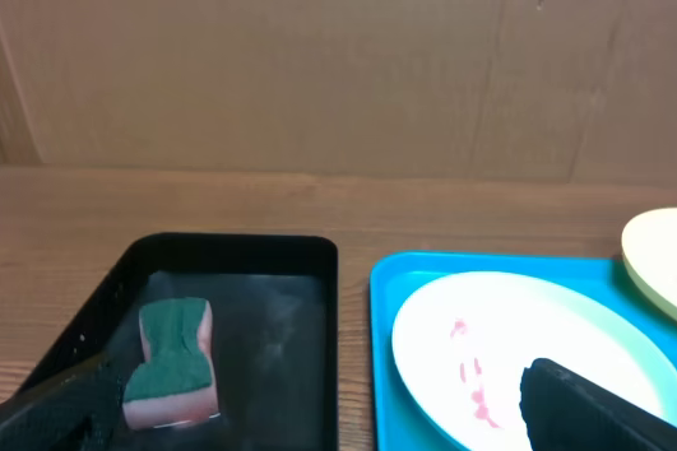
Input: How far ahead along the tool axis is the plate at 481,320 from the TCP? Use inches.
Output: about 8.1 in
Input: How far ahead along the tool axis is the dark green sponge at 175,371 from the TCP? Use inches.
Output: about 5.0 in
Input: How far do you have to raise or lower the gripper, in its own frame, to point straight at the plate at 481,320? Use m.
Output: 0.146 m down
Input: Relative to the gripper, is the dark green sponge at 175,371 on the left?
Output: yes
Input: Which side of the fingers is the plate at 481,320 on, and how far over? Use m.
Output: 0.132 m to the right
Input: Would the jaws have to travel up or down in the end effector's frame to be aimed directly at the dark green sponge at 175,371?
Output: down
